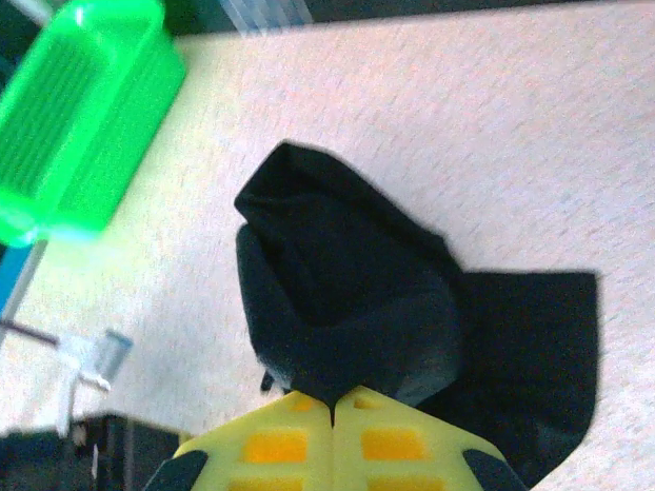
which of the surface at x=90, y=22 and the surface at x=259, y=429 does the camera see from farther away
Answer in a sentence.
Depth comparison of the surface at x=90, y=22 and the surface at x=259, y=429: the farther is the surface at x=90, y=22.
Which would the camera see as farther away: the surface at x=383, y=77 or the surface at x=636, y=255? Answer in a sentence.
Of the surface at x=383, y=77 and the surface at x=636, y=255, the one with the larger depth is the surface at x=383, y=77.
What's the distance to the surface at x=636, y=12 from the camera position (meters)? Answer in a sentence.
The depth of the surface at x=636, y=12 is 0.395 m.
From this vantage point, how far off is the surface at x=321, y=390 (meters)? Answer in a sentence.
The scene depth at the surface at x=321, y=390 is 0.083 m.
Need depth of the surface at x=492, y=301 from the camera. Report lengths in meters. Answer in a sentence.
The distance between the camera and the surface at x=492, y=301 comes out to 0.350 m.
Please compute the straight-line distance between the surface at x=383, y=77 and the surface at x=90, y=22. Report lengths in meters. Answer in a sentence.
The Euclidean distance from the surface at x=383, y=77 to the surface at x=90, y=22 measures 0.493 m.
